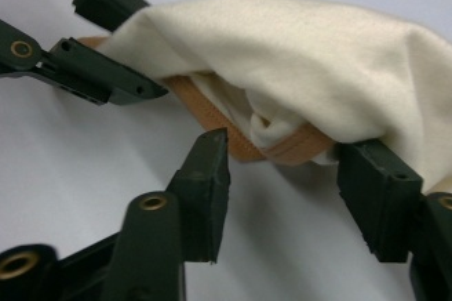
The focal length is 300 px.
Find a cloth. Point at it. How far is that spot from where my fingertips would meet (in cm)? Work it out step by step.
Where the fingertips would meet: at (282, 152), depth ≈ 11.2 cm
Cloth: at (310, 73), depth ≈ 8.8 cm
Forward = object depth − fingertip depth = 8.8 − 11.2 = -2.4 cm
Right of the fingertips ≈ 0.6 cm
Down from the fingertips ≈ -2.4 cm
Total distance = √(forward² + right² + down²) = √((-2.4)² + 0.6² + (-2.4)²) = 3.4 cm
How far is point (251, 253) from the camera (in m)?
0.125
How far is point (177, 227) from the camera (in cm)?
5.9
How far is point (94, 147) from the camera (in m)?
0.140
